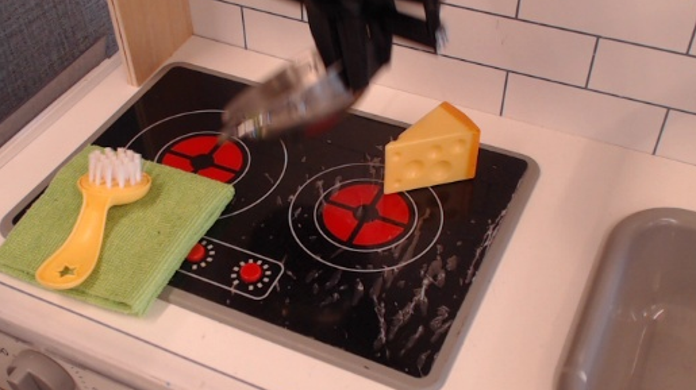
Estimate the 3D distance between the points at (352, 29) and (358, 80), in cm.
3.6
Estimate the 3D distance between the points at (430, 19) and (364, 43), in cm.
3.7
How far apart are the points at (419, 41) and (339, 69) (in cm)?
6.0
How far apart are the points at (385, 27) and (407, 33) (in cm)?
1.3
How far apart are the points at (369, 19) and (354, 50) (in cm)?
2.3
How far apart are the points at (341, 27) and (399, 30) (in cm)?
4.3
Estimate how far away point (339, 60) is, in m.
0.428
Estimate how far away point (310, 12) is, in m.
0.404
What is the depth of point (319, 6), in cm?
40.0
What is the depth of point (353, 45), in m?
0.402
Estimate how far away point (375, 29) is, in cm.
39.3
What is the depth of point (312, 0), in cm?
39.9
